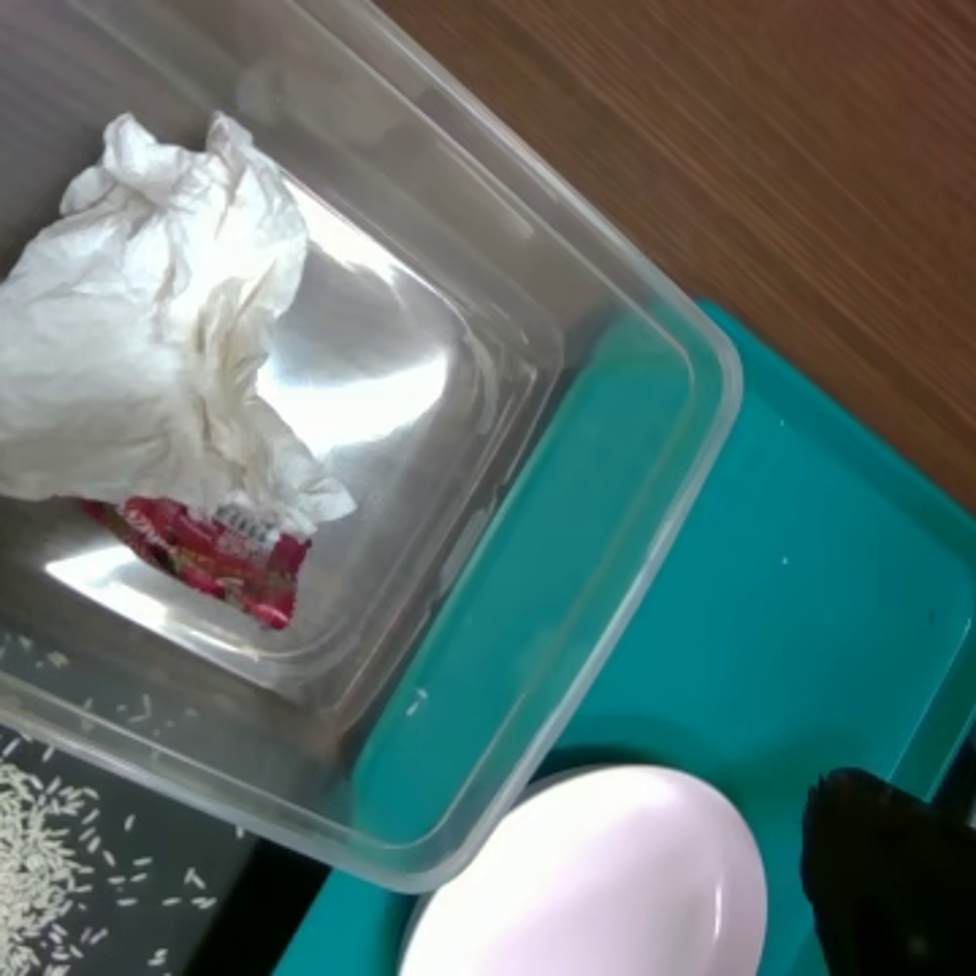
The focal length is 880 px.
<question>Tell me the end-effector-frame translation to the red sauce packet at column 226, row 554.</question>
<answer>0.051 m to the left / 0.067 m down / 0.167 m forward</answer>
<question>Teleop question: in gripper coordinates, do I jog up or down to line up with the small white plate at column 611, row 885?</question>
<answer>down</answer>
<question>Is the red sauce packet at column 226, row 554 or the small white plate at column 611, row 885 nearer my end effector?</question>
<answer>the red sauce packet</answer>
